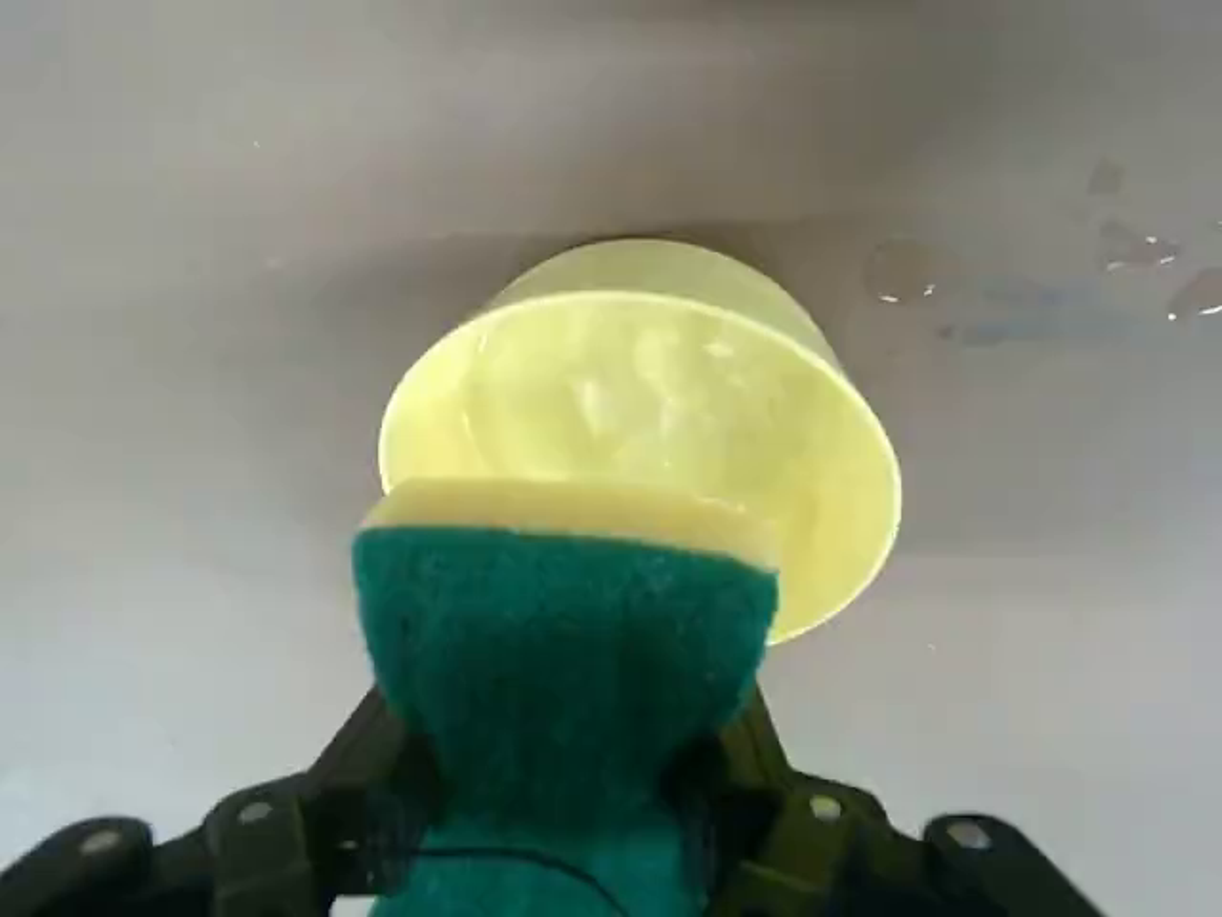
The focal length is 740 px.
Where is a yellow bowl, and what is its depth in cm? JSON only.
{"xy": [657, 402], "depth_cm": 19.3}
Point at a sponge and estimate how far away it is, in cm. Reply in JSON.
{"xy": [564, 621], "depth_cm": 10.8}
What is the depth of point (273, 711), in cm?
37.0
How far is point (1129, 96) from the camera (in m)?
0.142
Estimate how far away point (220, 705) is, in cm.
37.2
